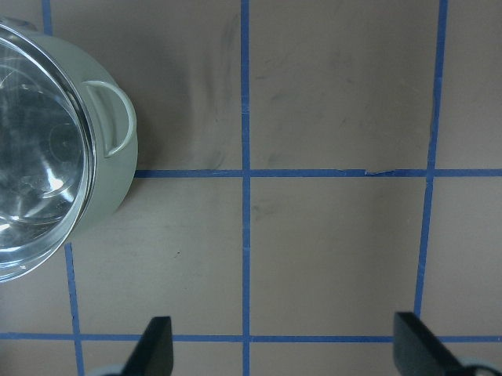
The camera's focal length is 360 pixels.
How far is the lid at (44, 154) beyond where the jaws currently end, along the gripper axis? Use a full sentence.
The axial distance from the jaws to the lid at (44, 154) is 0.280 metres.
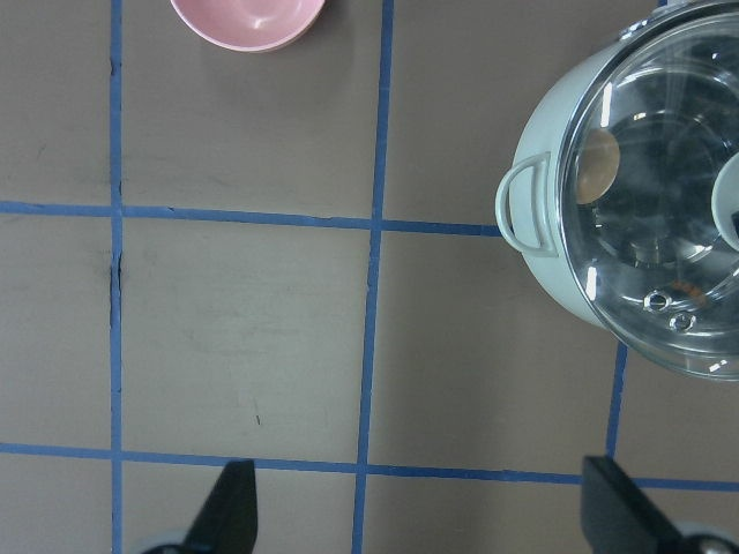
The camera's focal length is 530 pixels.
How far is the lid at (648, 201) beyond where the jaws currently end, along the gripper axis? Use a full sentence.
The axial distance from the jaws to the lid at (648, 201) is 0.299 metres.
